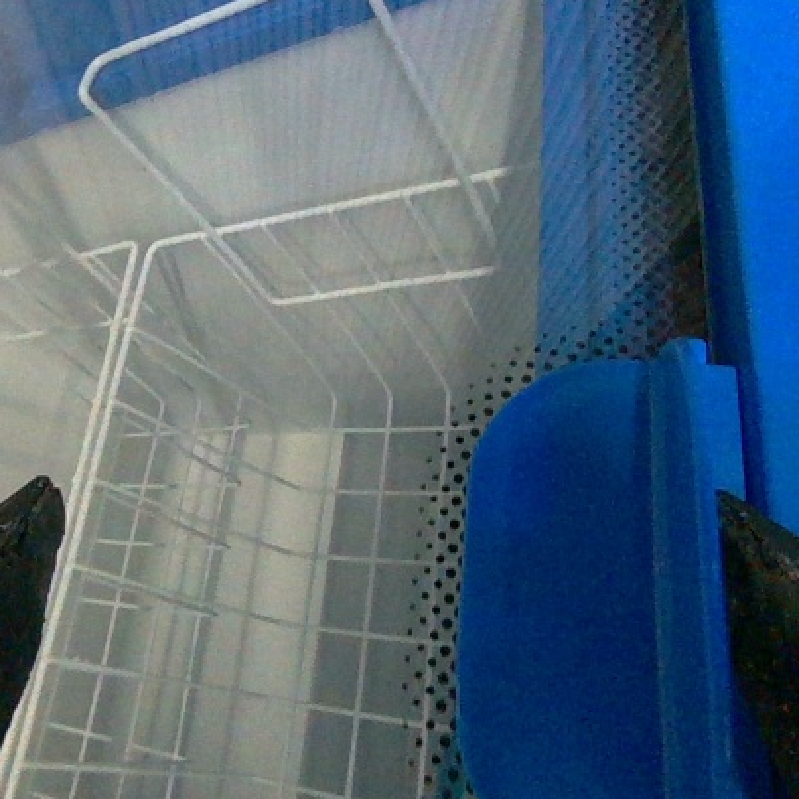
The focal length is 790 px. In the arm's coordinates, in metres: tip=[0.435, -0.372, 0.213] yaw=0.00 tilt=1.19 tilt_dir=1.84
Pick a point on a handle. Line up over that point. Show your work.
Handle: at (581, 592)
Spot straight below the gripper: (458, 567)
Error right in the image ~ 0.018 m
Error up in the image ~ -0.007 m
Image right, in the arm's axes = (cos(yaw), sin(yaw)) = (cos(0.00), sin(0.00)) = (1.000, 0.000)
Image up, in the arm's axes = (-sin(yaw), cos(yaw)) = (0.000, 1.000)
Move = error right * image right + error up * image up = 0.018 * (1.000, 0.000) + (-0.007) * (0.000, 1.000) = (0.018, -0.007) m
New position = tip + move = (0.435, -0.372) + (0.018, -0.007) = (0.453, -0.379) m
Length of the move = sqrt(0.018**2 + (-0.007)**2) = 0.019 m
Already lined up (within 0.02 m)? 0.019 < 0.02, so yes
